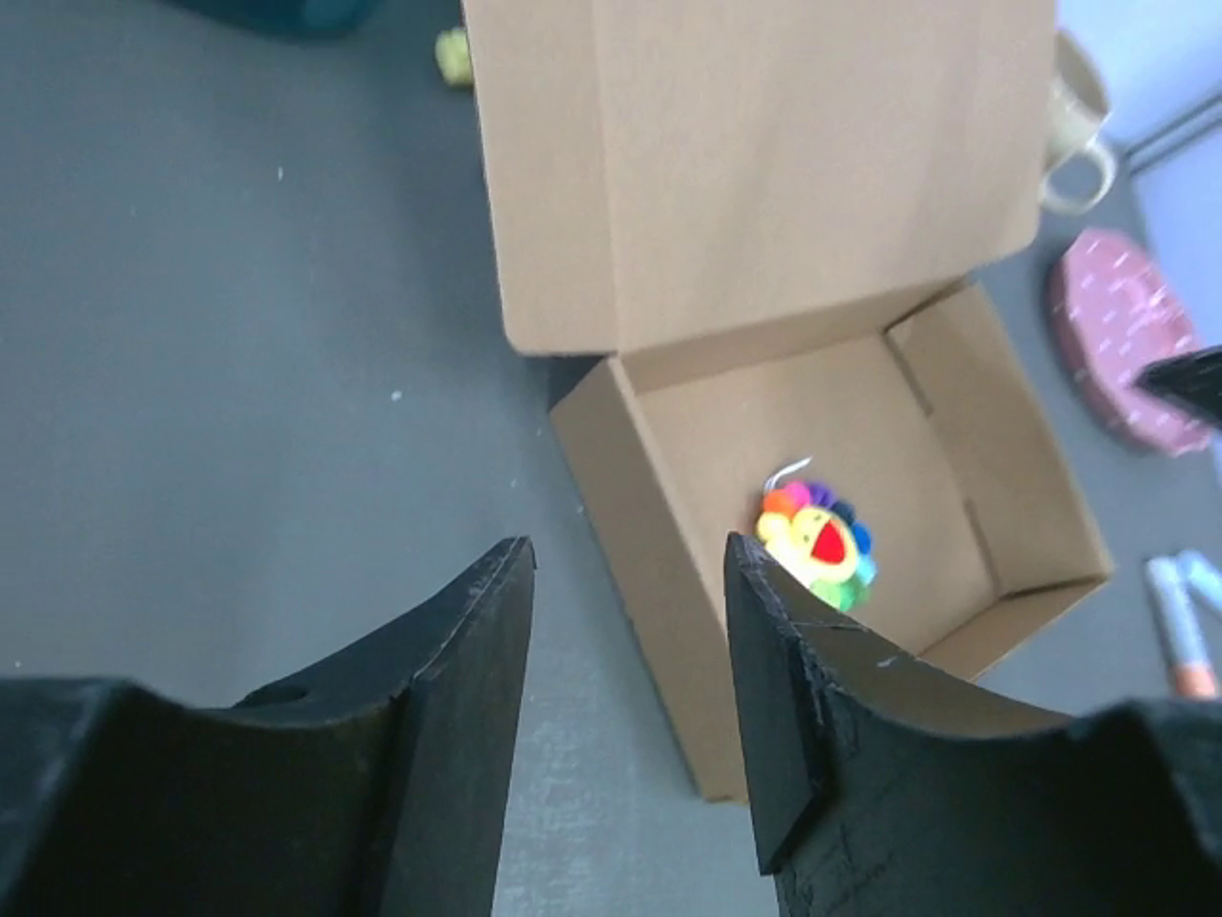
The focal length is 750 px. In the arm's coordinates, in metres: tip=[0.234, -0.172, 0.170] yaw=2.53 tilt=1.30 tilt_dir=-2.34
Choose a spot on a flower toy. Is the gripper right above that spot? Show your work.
Flower toy: pixel (808, 530)
Where the gripper would land: (420, 649)
Error right in the image ≈ 0.176 m
Error up in the image ≈ 0.066 m
Image right, in the arm's axes = (cos(yaw), sin(yaw)) = (cos(2.53), sin(2.53)) = (-0.819, 0.574)
Image up, in the arm's axes = (-sin(yaw), cos(yaw)) = (-0.574, -0.819)
Move = error right · image right + error up · image up = 0.176 · (-0.819, 0.574) + 0.066 · (-0.574, -0.819) = (-0.182, 0.047) m
New position = tip + move = (0.234, -0.172) + (-0.182, 0.047) = (0.052, -0.125) m
Length of the move = √((-0.182)² + 0.047²) = 0.188 m
Lined up (within 0.02 m)? 0.188 ≥ 0.02, so no
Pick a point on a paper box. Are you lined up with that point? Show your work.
Paper box: pixel (749, 195)
Where the gripper would land: (420, 649)
Error right in the image ≈ 0.092 m
Error up in the image ≈ 0.178 m
Image right, in the arm's axes = (cos(yaw), sin(yaw)) = (cos(2.53), sin(2.53)) = (-0.819, 0.574)
Image up, in the arm's axes = (-sin(yaw), cos(yaw)) = (-0.574, -0.819)
Move = error right · image right + error up · image up = 0.092 · (-0.819, 0.574) + 0.178 · (-0.574, -0.819) = (-0.178, -0.093) m
New position = tip + move = (0.234, -0.172) + (-0.178, -0.093) = (0.056, -0.265) m
Length of the move = √((-0.178)² + (-0.093)²) = 0.201 m
Lined up (within 0.02 m)? 0.201 ≥ 0.02, so no
